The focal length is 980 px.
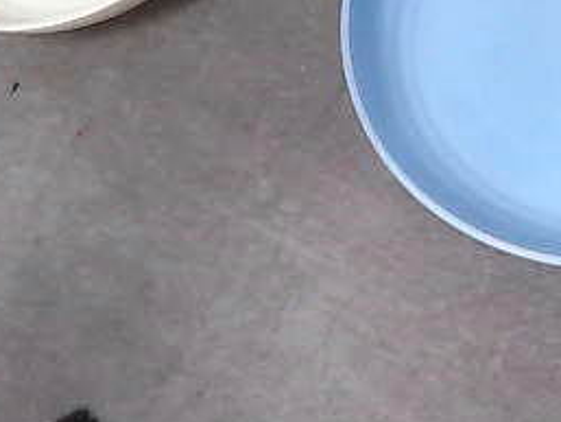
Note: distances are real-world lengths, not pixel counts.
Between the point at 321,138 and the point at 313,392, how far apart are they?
97 millimetres

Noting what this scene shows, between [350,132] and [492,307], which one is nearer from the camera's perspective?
[492,307]

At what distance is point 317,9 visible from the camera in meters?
0.400

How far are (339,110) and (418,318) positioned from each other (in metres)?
0.089

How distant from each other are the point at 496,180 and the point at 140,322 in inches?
5.78

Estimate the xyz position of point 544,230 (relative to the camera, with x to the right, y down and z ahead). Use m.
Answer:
(0.090, 0.007, 0.329)

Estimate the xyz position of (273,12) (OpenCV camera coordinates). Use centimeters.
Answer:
(-0.3, -8.2, 40.8)

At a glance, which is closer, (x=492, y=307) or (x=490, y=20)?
(x=492, y=307)

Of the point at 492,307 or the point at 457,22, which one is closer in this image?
the point at 492,307

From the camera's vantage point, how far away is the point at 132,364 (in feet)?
1.260

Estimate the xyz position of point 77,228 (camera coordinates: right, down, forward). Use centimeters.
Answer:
(-8.1, 0.7, 41.2)

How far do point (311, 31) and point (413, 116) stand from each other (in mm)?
65

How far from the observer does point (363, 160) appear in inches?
14.67

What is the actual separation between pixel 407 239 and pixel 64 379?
14.4cm

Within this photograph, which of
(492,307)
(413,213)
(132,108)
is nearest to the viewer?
(492,307)

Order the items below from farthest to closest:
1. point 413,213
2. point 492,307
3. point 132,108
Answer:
1. point 132,108
2. point 413,213
3. point 492,307

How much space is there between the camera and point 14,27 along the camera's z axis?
417 mm

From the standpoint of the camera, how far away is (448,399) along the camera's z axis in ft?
1.093

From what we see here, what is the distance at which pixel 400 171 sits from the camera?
346 millimetres

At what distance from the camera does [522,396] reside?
12.75 inches

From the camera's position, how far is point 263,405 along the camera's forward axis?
359 mm

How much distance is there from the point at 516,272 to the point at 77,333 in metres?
0.173

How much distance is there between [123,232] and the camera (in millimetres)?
403
